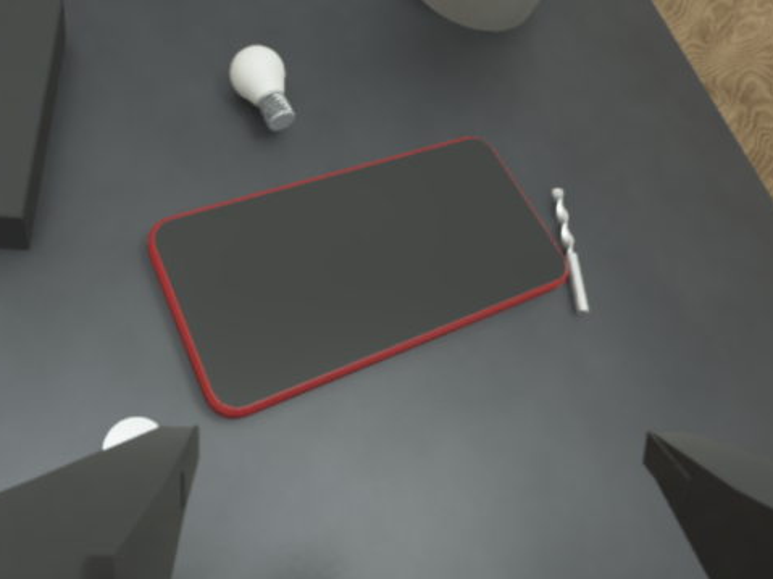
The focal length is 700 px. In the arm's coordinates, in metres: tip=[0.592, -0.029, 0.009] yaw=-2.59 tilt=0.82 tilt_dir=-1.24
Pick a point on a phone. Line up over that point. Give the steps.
Phone: pixel (347, 270)
Spot straight below the gripper: (301, 519)
Gap right in the image ≈ 0.014 m
Gap up in the image ≈ 0.084 m
Image right, in the arm's axes = (cos(yaw), sin(yaw)) = (cos(-2.59), sin(-2.59)) = (-0.852, -0.524)
Image up, in the arm's axes = (-sin(yaw), cos(yaw)) = (0.524, -0.852)
Move = gap right × image right + gap up × image up = 0.014 × (-0.852, -0.524) + 0.084 × (0.524, -0.852) = (0.032, -0.079) m
Target = tip + move = (0.592, -0.029) + (0.032, -0.079) = (0.624, -0.108) m
Distance to move = √(0.032² + (-0.079)²) = 0.085 m
Lined up before moving (within 0.02 m)? 0.085 ≥ 0.02, so no
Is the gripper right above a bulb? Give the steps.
Bulb: pixel (262, 84)
Spot straight below the gripper: (301, 519)
Gap right in the image ≈ -0.024 m
Gap up in the image ≈ 0.158 m
Image right, in the arm's axes = (cos(yaw), sin(yaw)) = (cos(-2.59), sin(-2.59)) = (-0.852, -0.524)
Image up, in the arm's axes = (-sin(yaw), cos(yaw)) = (0.524, -0.852)
Move = gap right × image right + gap up × image up = -0.024 × (-0.852, -0.524) + 0.158 × (0.524, -0.852) = (0.103, -0.122) m
Target = tip + move = (0.592, -0.029) + (0.103, -0.122) = (0.695, -0.151) m
Distance to move = √(0.103² + (-0.122)²) = 0.160 m
Lined up (within 0.02 m)? 0.160 ≥ 0.02, so no
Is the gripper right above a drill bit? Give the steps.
Drill bit: pixel (570, 257)
Spot straight below the gripper: (301, 519)
Gap right in the image ≈ 0.112 m
Gap up in the image ≈ 0.106 m
Image right, in the arm's axes = (cos(yaw), sin(yaw)) = (cos(-2.59), sin(-2.59)) = (-0.852, -0.524)
Image up, in the arm's axes = (-sin(yaw), cos(yaw)) = (0.524, -0.852)
Move = gap right × image right + gap up × image up = 0.112 × (-0.852, -0.524) + 0.106 × (0.524, -0.852) = (-0.040, -0.149) m
Target = tip + move = (0.592, -0.029) + (-0.040, -0.149) = (0.552, -0.178) m
Distance to move = √((-0.040)² + (-0.149)²) = 0.154 m
Lined up (within 0.02 m)? 0.154 ≥ 0.02, so no
